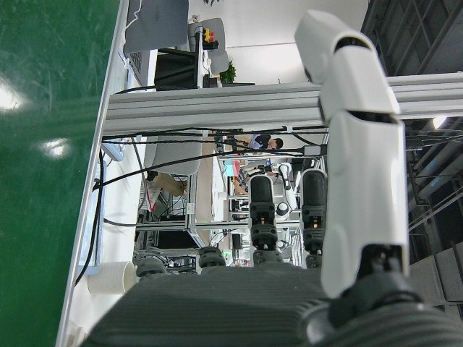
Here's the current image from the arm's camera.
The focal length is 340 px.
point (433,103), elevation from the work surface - 43 cm
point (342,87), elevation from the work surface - 16 cm
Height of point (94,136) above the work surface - 0 cm
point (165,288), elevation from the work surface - 12 cm
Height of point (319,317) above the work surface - 16 cm
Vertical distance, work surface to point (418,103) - 40 cm
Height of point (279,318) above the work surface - 15 cm
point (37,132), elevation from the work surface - 0 cm
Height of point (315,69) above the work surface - 16 cm
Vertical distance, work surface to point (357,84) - 17 cm
